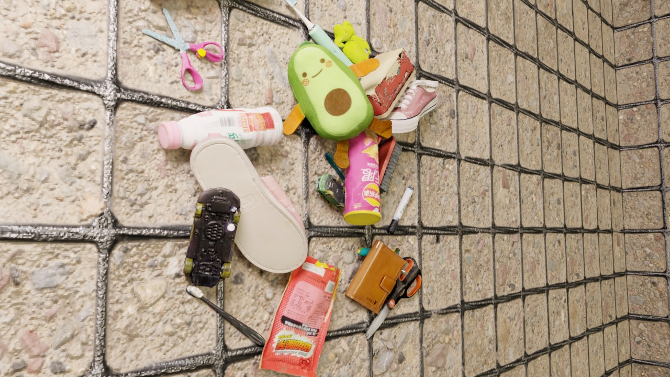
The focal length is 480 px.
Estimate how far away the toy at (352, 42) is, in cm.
101.5
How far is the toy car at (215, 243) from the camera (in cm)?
73.0
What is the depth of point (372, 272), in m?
0.991
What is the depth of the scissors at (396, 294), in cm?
107.0
